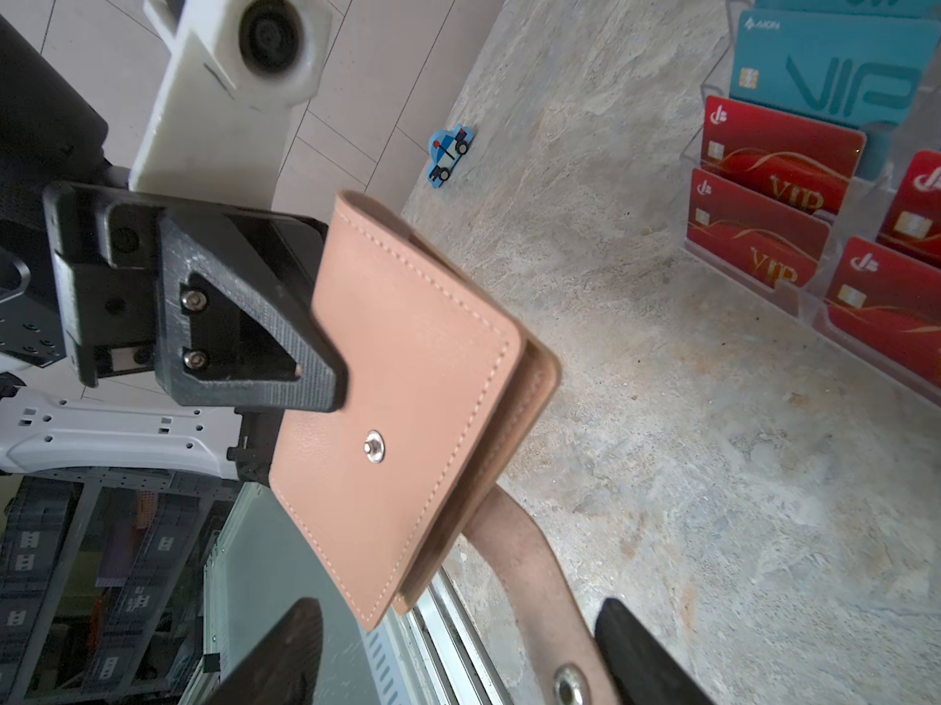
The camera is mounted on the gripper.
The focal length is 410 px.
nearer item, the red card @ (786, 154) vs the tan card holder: the tan card holder
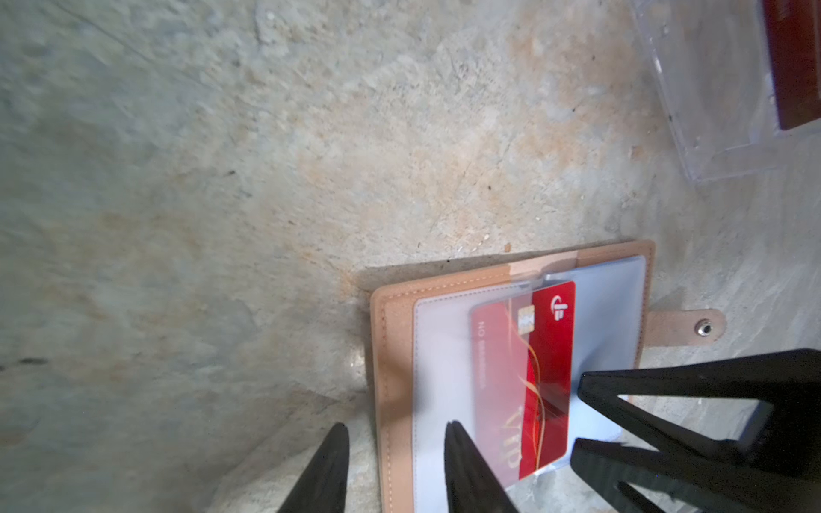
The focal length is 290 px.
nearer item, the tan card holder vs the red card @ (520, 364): the red card
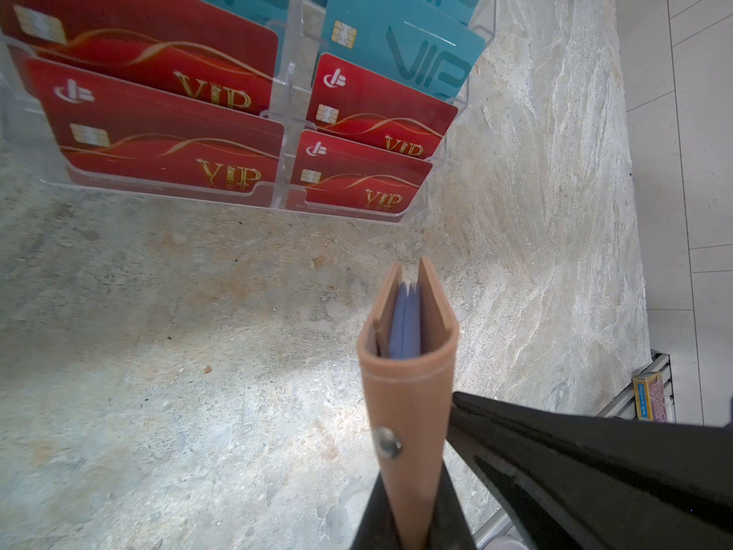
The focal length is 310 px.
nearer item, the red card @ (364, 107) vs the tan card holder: the tan card holder
